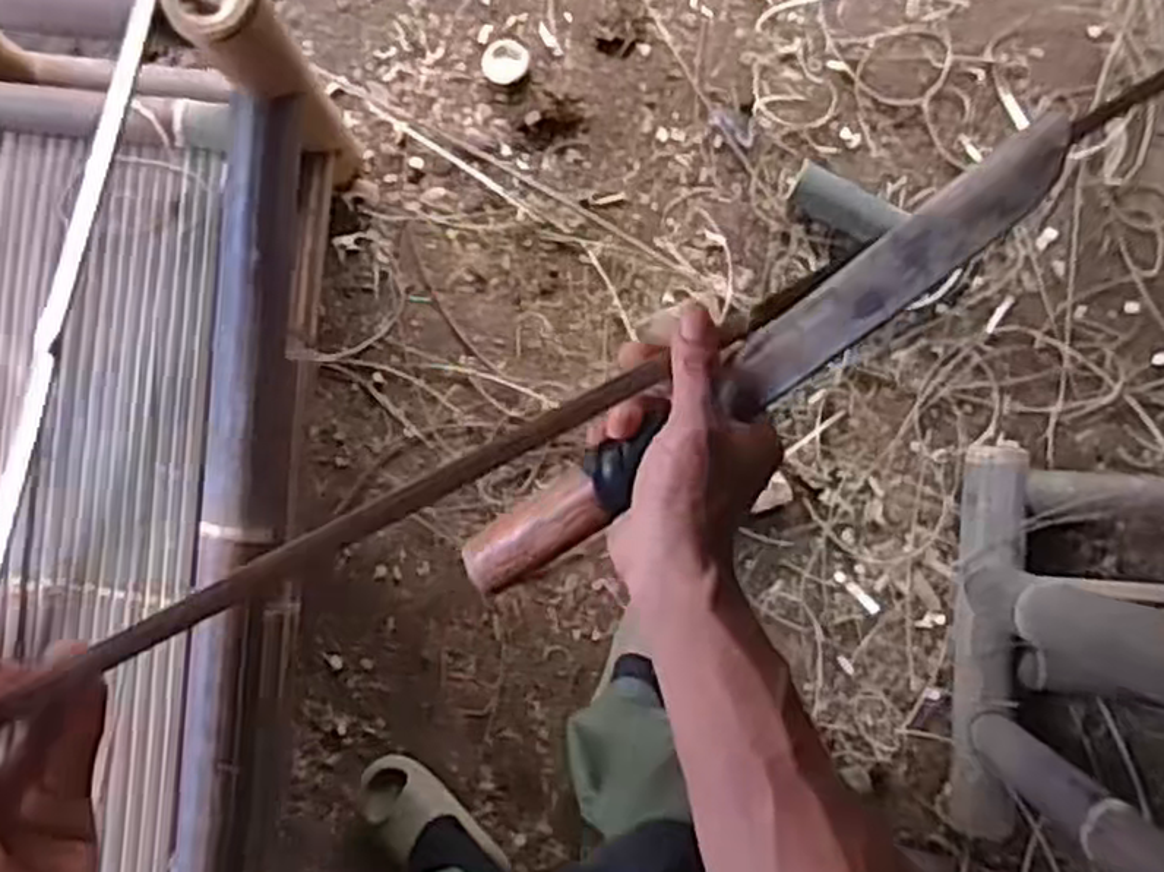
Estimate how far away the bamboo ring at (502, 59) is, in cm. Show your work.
Endpoints: (480, 62), (530, 62)
Physical span ≈ 6.8 cm
Span in the image = 530 − 480 = 50 px
Focal length ≈ 1020 px
Distance from the camera = focal length × physical span / span in the image = 1020 × 6.8 / 50 = 138.7 cm
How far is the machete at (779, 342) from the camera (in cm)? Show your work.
Endpoints: (472, 584), (1070, 139)
Physical span ≈ 35.2 cm
Span in the image = √((1070 − 472)² + (584 − 139)²) = 745 px
Distance from the camera = focal length × physical span / span in the image = 1020 × 35.2 / 745 = 48.2 cm
